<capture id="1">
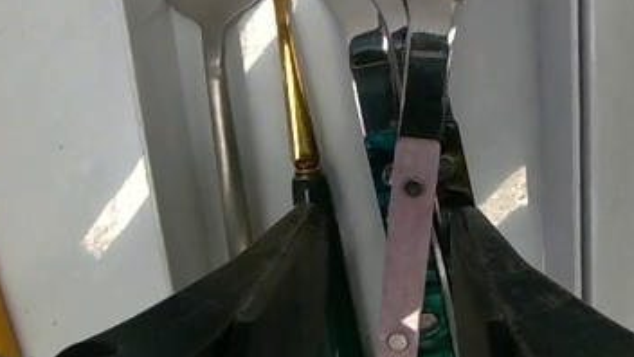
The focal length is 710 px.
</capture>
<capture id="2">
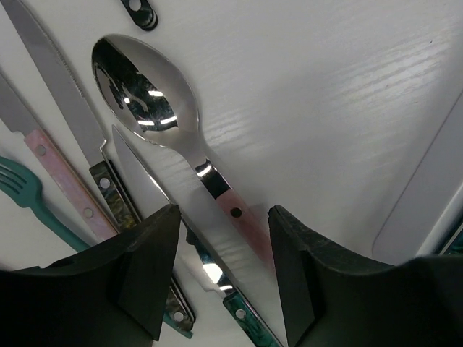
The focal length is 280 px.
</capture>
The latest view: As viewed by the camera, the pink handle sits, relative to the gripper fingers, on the left.
